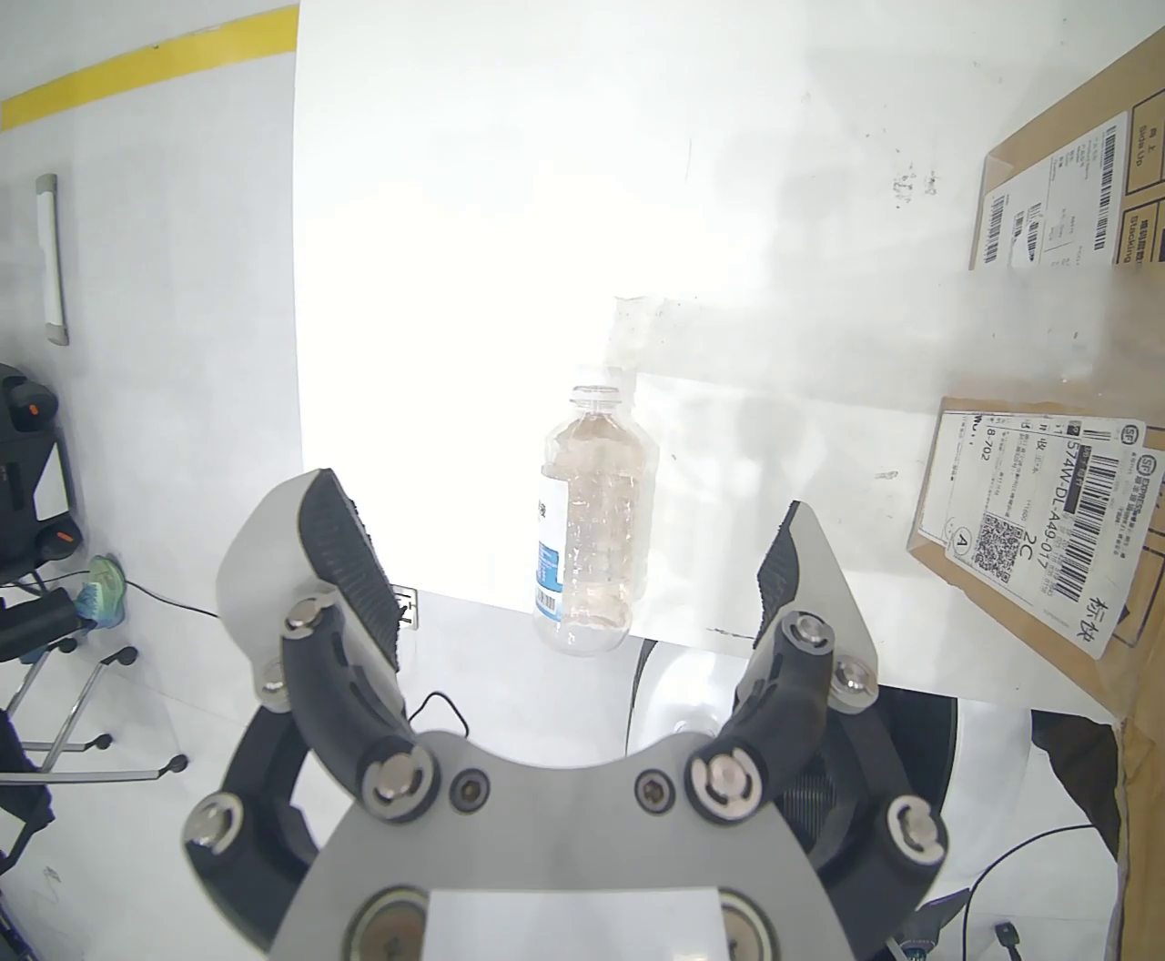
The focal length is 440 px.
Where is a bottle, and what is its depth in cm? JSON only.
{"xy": [596, 459], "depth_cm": 22.7}
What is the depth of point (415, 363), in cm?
31.7
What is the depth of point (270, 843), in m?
0.07
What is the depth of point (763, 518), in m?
0.29
